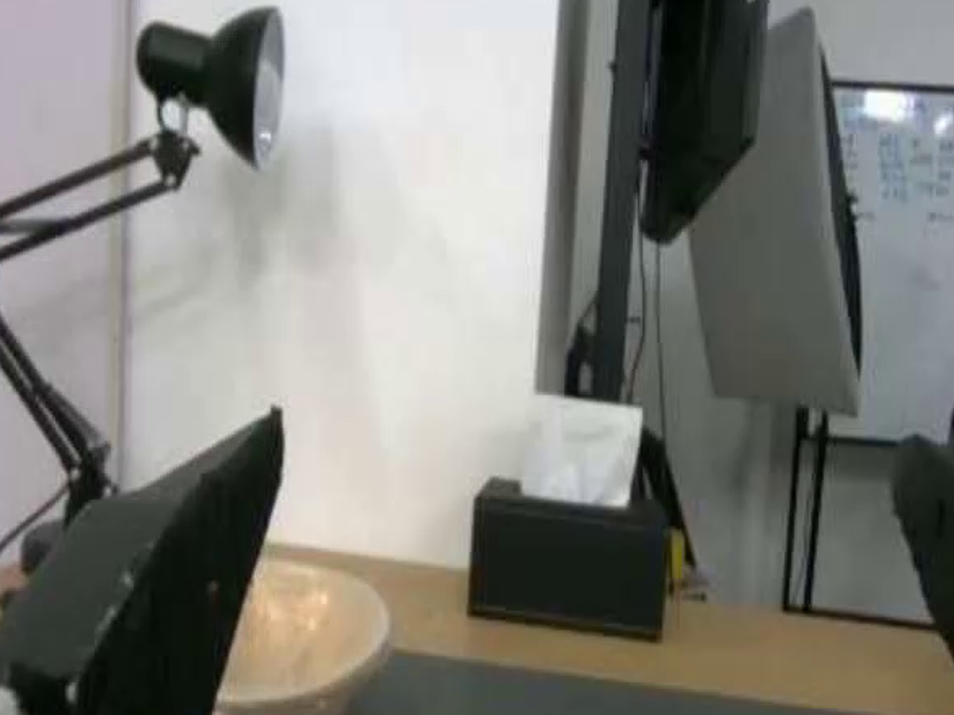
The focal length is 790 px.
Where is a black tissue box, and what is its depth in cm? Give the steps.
Location: (555, 564)
Opposite edges: (472, 545), (666, 571)
Size in the image = sqrt((666 - 472)^2 + (571 - 545)^2) = 196 px
Actual size ≈ 19.4 cm
Distance from the camera = focal length * actual size / size in the image = 790 * 19.4 / 196 = 78.2 cm
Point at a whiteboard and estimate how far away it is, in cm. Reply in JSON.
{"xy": [925, 152], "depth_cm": 260.0}
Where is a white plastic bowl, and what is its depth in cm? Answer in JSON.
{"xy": [310, 637], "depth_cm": 58.4}
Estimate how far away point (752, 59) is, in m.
0.87
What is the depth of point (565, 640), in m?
0.76
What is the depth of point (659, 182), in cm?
109.9
